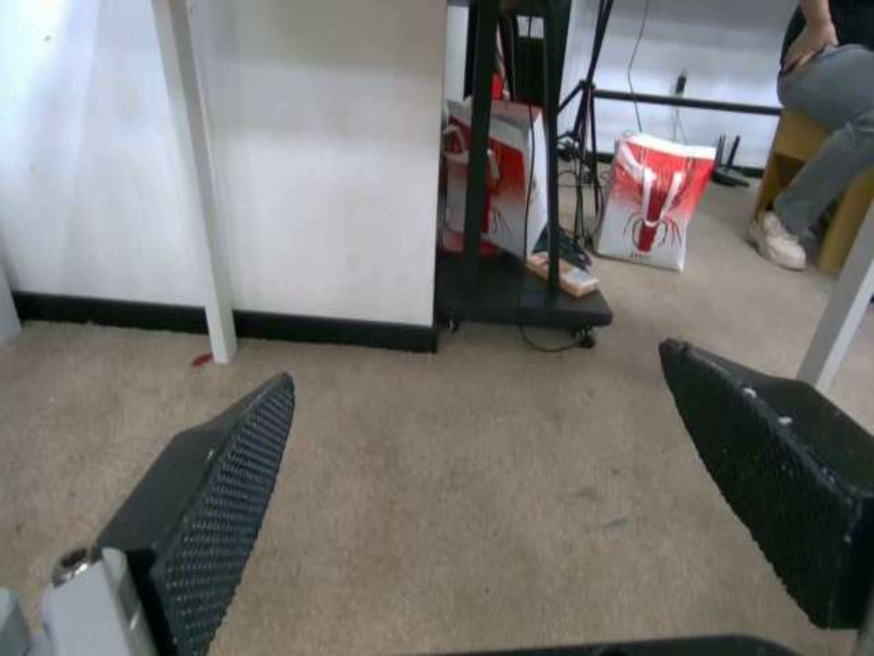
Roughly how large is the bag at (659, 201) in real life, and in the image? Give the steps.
Physical size ≈ 27.1 cm
Endpoints: (607, 190), (694, 209)
Size in the image = √((694 − 607)² + (209 − 190)²) = 89 px
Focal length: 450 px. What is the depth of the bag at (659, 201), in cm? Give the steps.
Depth = focal length × physical size / size in the image = 450 × 27.1 / 89 = 137.0 cm
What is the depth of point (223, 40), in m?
0.77
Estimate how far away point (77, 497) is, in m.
0.63
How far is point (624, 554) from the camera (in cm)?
63.2
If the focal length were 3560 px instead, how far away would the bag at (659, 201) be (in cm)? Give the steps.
Depth = focal length × physical size / size in the image = 3560 × 27.1 / 89 = 1084.0 cm
